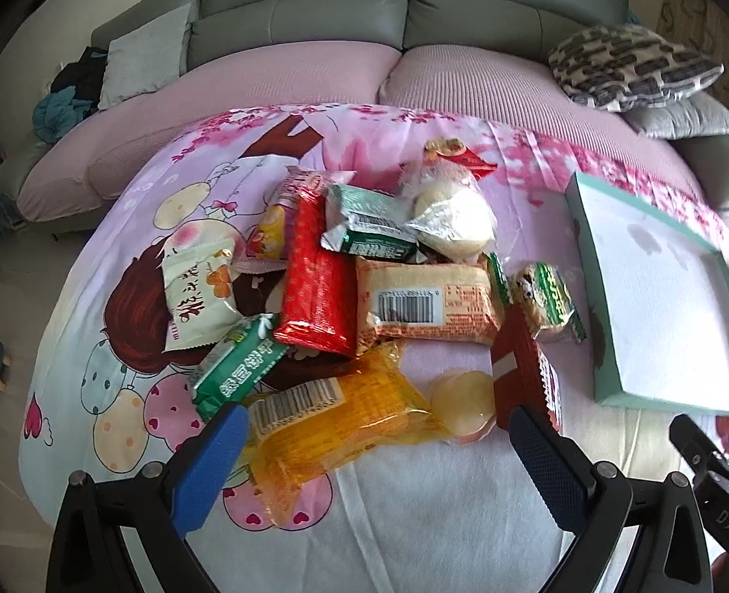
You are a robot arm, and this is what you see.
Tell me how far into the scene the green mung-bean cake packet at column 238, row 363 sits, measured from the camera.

About 15.2 centimetres from the camera.

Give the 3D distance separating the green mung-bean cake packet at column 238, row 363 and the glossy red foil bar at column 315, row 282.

I'd say 6.6 centimetres.

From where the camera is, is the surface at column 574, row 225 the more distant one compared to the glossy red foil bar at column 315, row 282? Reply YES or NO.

YES.

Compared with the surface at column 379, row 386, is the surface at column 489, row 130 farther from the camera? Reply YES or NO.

YES.

